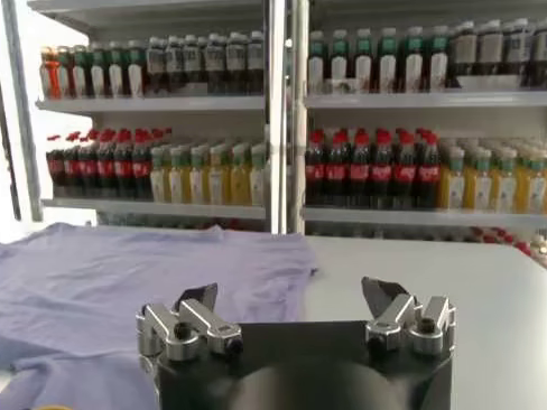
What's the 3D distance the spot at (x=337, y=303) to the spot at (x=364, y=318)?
35 mm

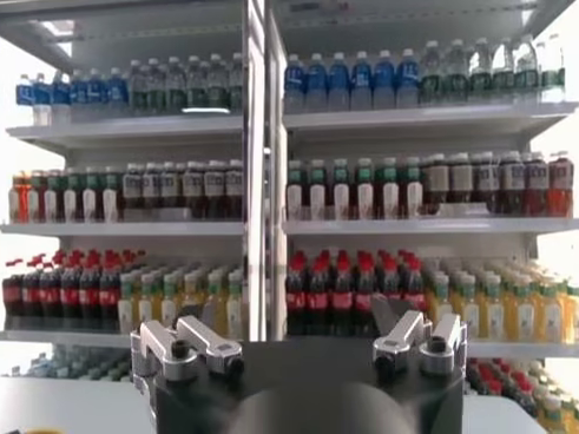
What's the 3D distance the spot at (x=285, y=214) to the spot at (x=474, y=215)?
557 mm

